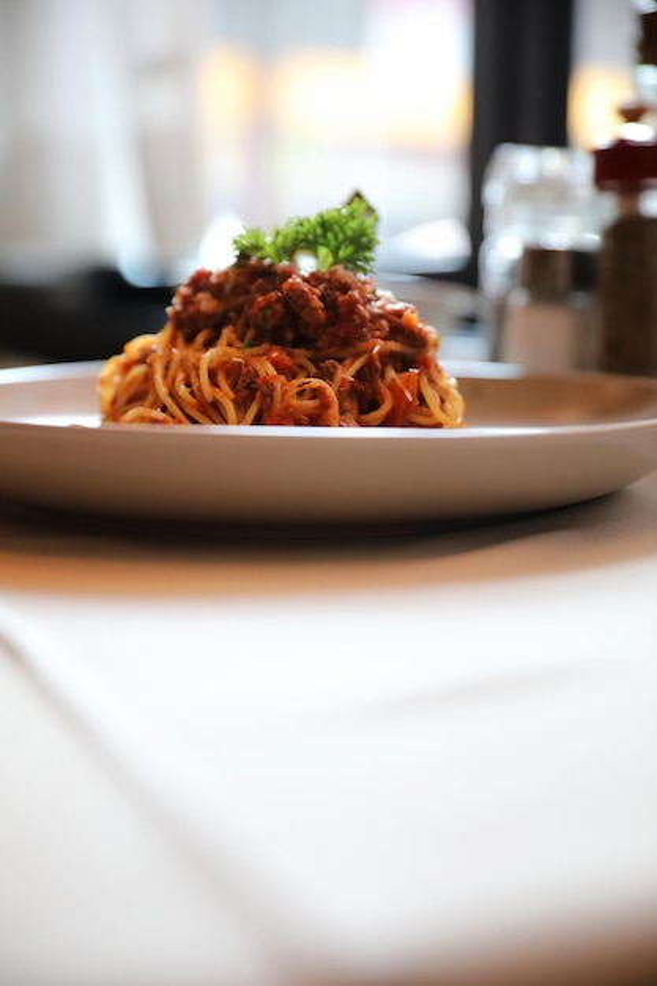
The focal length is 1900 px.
**Question:** length the green herb sprig please
[a] 11.9 cm
[b] 7.5 cm
[c] 3.0 cm
[d] 4.8 cm
**Answer:** d

**Question:** Find the true width of the glass shaker body at [531, 218].
[a] 10.0 cm
[b] 4.1 cm
[c] 6.4 cm
[d] 15.7 cm
**Answer:** c

**Question:** Is the salt shaker at [550, 312]'s width under 9 cm?
[a] No
[b] Yes
**Answer:** b

**Question:** Give me the direct distance from the green herb sprig at [319, 238] to the glass shaker body at [531, 218].
[a] 37.0 cm
[b] 25.8 cm
**Answer:** a

**Question:** Say which is nearer to the lens: the glass shaker body at [531, 218] or the green herb sprig.
[a] the green herb sprig
[b] the glass shaker body
**Answer:** a

